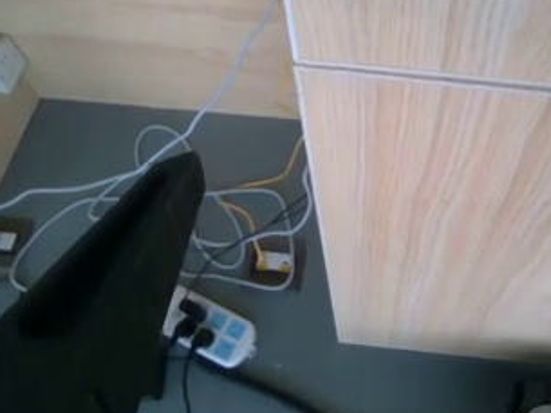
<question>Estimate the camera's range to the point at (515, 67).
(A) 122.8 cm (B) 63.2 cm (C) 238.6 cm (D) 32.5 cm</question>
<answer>D</answer>
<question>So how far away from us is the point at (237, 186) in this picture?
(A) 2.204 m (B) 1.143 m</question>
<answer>B</answer>
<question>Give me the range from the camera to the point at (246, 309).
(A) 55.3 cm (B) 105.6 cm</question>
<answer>B</answer>
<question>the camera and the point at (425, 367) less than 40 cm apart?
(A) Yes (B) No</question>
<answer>B</answer>
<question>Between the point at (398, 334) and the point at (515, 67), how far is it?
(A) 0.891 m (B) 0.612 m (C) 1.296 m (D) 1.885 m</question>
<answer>B</answer>
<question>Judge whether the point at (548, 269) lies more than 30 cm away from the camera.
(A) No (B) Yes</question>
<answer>B</answer>
